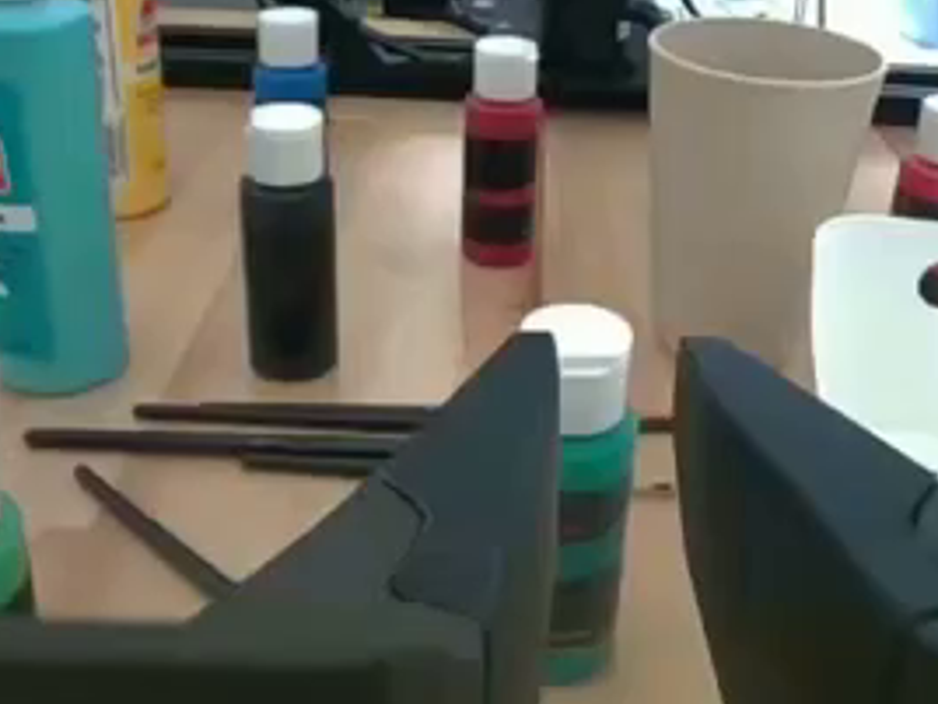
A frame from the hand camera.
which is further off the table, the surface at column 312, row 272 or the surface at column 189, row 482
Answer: The surface at column 312, row 272
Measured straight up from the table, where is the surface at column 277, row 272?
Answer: 4.6cm
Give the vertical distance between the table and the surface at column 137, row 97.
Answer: 5.6cm
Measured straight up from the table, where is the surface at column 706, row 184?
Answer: 7.3cm
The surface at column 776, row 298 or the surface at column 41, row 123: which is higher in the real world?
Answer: The surface at column 41, row 123
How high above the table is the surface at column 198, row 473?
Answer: 0.0cm
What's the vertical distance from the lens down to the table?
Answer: 24.3cm
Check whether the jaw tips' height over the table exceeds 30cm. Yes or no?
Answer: No
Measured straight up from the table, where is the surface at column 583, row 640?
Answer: 1.7cm
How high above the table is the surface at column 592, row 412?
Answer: 8.5cm
